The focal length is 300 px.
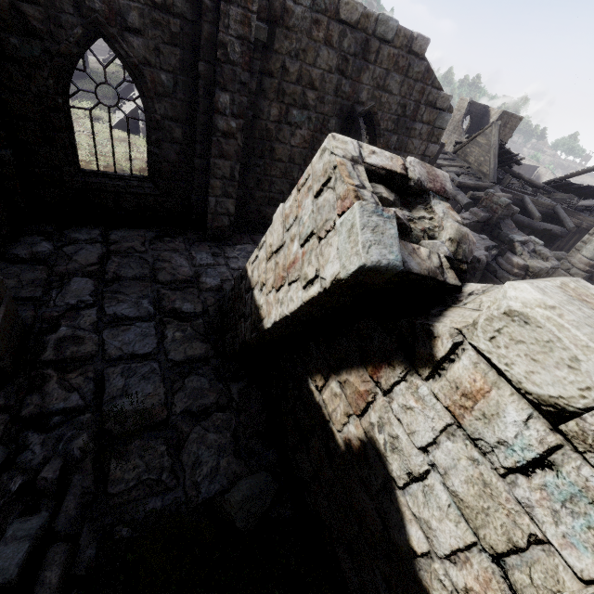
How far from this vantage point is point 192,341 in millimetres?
5746

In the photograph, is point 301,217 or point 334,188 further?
point 301,217

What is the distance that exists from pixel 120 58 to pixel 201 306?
5.47 metres

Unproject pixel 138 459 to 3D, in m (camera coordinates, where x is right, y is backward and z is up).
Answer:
(-2.16, -4.06, -2.23)

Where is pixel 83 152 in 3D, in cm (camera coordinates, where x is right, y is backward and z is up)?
(-1065, -1485, 722)

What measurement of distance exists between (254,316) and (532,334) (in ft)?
9.88

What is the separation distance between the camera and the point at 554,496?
1.52m

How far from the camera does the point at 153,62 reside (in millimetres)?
6270

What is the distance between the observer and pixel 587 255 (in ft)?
37.9

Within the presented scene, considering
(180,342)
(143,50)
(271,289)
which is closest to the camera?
(271,289)

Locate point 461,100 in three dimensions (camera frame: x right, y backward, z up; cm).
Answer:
(2231, -4022, 2658)

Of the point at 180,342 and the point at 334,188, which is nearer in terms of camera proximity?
the point at 334,188

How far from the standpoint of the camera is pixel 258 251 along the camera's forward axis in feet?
13.5

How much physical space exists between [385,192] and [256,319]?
2197 mm

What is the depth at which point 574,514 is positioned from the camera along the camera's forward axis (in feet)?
4.77

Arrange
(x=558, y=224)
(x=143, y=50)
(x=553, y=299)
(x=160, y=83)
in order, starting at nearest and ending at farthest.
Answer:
(x=553, y=299) < (x=143, y=50) < (x=160, y=83) < (x=558, y=224)

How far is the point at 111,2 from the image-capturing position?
217 inches

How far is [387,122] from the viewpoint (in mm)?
9273

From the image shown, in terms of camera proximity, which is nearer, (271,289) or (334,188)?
(334,188)

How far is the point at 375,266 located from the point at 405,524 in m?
2.19

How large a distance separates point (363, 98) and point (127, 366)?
9.02 meters

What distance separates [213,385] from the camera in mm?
5168

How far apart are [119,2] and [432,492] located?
883 centimetres
